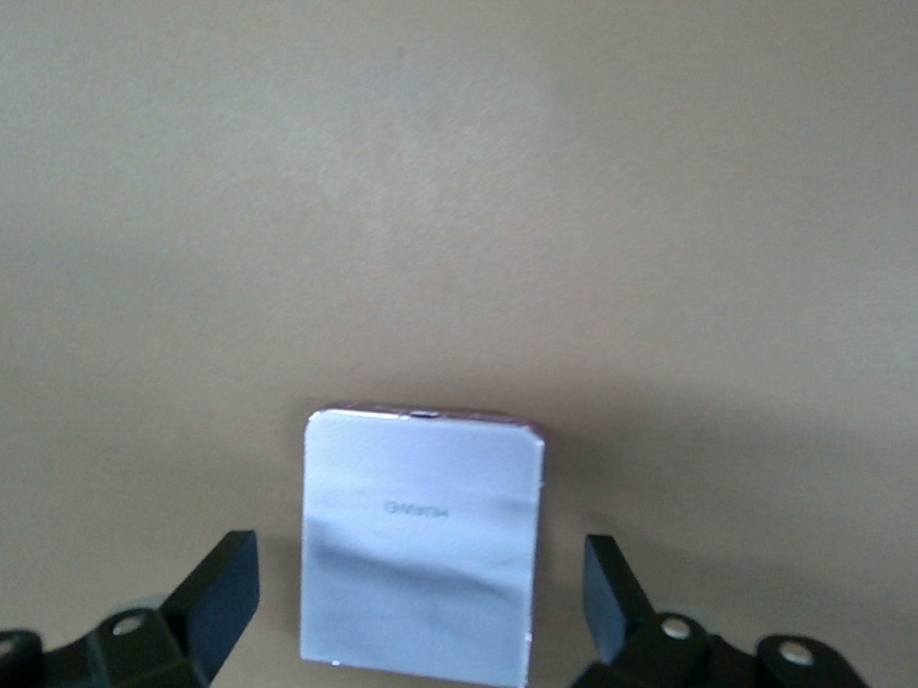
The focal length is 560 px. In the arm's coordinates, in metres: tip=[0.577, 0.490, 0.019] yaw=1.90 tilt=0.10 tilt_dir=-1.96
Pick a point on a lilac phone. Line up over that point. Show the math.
Lilac phone: at (422, 538)
Going straight down, the gripper lands at: (429, 538)
Error right in the image ≈ -0.001 m
Error up in the image ≈ -0.001 m
Image right, in the arm's axes = (cos(yaw), sin(yaw)) = (cos(1.90), sin(1.90)) = (-0.323, 0.946)
Image up, in the arm's axes = (-sin(yaw), cos(yaw)) = (-0.946, -0.323)
Move = error right × image right + error up × image up = -0.001 × (-0.323, 0.946) + (-0.001) × (-0.946, -0.323) = (0.001, -0.001) m
Goal = tip + move = (0.577, 0.490) + (0.001, -0.001) = (0.578, 0.489) m
Length of the move = √(0.001² + (-0.001)²) = 0.001 m
Lined up already (within 0.02 m)? 0.001 < 0.02, so yes
